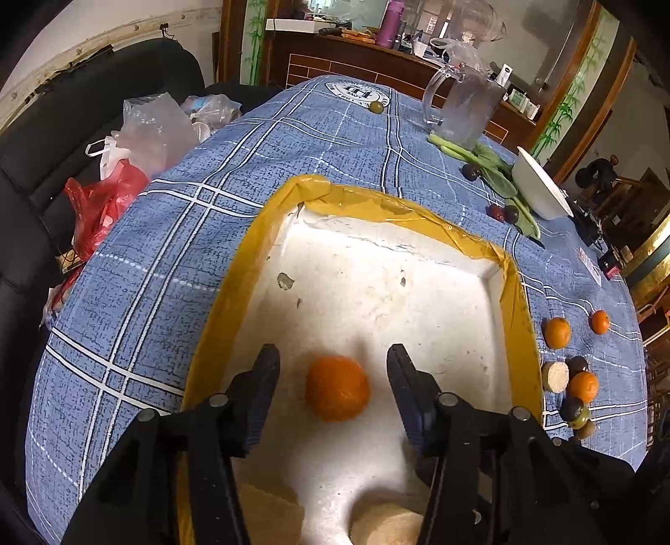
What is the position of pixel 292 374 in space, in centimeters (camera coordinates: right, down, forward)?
(-2.3, 5.1, 13.5)

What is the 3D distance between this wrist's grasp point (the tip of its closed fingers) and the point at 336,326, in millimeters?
26

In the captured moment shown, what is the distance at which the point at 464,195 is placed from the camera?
27.2 cm

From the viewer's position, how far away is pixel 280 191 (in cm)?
14.0

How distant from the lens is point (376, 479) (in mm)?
112

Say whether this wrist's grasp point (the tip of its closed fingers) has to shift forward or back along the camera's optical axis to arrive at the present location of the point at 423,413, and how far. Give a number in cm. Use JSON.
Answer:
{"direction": "back", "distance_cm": 5.9}

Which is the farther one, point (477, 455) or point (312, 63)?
point (312, 63)

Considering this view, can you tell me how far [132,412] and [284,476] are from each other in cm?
8.9

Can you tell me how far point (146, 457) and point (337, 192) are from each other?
0.545 ft

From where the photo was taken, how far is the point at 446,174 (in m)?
0.29

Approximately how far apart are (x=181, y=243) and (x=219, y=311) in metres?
0.09

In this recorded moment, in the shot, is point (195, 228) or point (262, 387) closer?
point (262, 387)

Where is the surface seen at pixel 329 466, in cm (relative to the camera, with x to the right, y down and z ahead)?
(-0.2, 9.9, 11.2)

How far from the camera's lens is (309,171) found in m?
0.22

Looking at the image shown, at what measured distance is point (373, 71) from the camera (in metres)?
0.73

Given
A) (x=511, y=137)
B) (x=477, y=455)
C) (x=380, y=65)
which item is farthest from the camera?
(x=511, y=137)

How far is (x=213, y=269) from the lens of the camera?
15.7cm

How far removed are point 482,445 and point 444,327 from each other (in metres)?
0.12

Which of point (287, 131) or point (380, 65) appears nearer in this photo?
point (287, 131)

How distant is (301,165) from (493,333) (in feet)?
0.73

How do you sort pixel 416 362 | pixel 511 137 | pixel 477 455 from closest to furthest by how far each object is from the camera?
1. pixel 477 455
2. pixel 416 362
3. pixel 511 137

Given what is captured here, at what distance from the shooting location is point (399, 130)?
33.2 cm

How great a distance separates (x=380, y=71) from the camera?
0.72 meters

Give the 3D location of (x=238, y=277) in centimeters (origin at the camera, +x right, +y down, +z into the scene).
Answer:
(-4.4, -0.2, 11.3)

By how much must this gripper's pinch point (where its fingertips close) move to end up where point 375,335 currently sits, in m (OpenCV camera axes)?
(0.027, -0.002, 0.027)

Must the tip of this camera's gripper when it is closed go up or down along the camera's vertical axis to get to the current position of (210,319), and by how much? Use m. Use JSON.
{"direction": "up", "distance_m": 0.020}

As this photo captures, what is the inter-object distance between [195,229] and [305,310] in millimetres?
102
